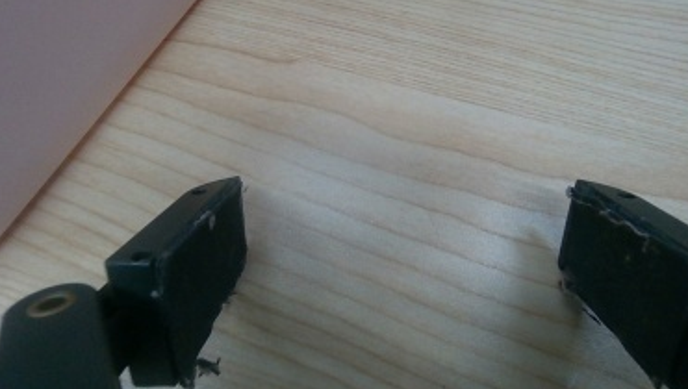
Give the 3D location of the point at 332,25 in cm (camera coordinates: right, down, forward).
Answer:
(-0.4, -7.0, 16.4)

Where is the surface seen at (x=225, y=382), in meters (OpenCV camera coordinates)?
(-0.037, 0.060, 0.131)

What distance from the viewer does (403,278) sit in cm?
13.0

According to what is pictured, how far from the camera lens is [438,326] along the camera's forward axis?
0.124m

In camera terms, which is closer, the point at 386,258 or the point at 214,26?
the point at 386,258

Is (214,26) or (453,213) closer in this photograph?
(453,213)

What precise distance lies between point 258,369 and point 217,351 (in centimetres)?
1.5

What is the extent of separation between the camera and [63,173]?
163 millimetres

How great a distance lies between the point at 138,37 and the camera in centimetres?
16.0

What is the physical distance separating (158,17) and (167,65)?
1.9cm

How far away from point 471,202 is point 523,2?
0.088 metres

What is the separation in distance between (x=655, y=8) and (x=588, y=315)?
12.2 centimetres

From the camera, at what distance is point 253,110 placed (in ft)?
0.512

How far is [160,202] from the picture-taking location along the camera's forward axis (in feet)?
0.498

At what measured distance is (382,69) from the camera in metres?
0.154

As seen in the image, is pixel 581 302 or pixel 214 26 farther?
pixel 214 26

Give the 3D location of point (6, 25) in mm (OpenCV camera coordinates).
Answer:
(-100, -50, 122)

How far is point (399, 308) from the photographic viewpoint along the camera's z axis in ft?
0.418

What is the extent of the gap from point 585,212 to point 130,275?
0.300ft

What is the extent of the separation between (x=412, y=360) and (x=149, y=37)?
6.17 inches

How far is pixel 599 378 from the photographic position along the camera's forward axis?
115 millimetres
